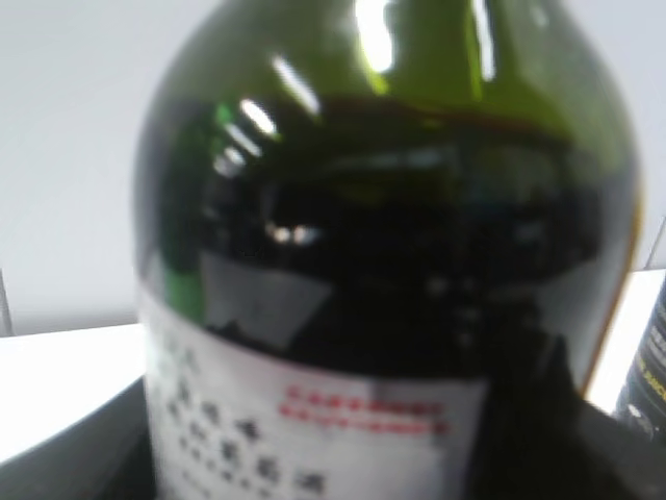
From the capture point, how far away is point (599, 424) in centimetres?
8.0

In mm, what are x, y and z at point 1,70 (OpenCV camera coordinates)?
(-155, -76, 238)

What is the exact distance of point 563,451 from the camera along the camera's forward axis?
0.07 m

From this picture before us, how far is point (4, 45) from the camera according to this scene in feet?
0.77

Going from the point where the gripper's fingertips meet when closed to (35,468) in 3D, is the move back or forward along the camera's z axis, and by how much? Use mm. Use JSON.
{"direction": "back", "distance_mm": 53}

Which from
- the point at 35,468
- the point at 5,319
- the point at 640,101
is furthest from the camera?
the point at 640,101

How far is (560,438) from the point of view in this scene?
0.252ft

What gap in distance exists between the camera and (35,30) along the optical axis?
0.24 metres

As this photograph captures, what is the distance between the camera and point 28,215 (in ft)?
0.90

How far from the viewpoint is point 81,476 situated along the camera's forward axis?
0.07 meters

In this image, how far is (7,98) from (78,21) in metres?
0.05

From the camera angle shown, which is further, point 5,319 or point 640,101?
point 640,101

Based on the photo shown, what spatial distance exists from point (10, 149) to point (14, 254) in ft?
0.19

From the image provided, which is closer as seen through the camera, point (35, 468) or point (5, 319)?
point (35, 468)

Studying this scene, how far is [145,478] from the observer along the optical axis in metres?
0.07

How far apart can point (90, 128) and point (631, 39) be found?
13.22 inches

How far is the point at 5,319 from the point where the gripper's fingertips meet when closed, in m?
0.25

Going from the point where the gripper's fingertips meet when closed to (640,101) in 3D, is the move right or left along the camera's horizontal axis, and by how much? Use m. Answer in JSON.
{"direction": "right", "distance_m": 0.214}

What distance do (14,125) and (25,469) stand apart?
23.3 cm

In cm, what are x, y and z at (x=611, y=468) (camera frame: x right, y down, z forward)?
(3.6, 3.1, 6.8)

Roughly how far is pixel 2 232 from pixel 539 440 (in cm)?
28.3

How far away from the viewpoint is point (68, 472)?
66mm

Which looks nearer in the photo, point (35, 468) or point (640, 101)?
point (35, 468)

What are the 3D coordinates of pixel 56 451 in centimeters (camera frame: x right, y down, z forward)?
(-3.9, 3.0, 7.1)

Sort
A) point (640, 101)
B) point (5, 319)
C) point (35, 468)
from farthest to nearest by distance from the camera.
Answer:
1. point (640, 101)
2. point (5, 319)
3. point (35, 468)

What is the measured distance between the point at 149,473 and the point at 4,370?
21.6cm
